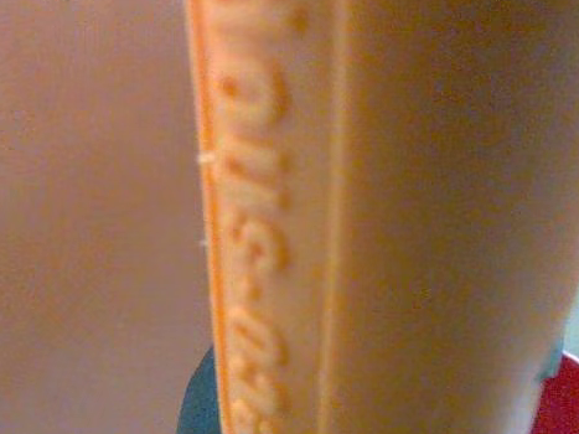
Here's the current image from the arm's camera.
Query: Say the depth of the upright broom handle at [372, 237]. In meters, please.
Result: 0.052
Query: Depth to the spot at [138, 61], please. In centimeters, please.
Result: 66.5
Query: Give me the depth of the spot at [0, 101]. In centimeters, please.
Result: 65.2
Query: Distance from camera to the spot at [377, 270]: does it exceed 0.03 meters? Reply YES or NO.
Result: YES
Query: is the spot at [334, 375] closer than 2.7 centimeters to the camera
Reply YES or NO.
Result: NO
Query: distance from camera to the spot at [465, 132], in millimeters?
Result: 47
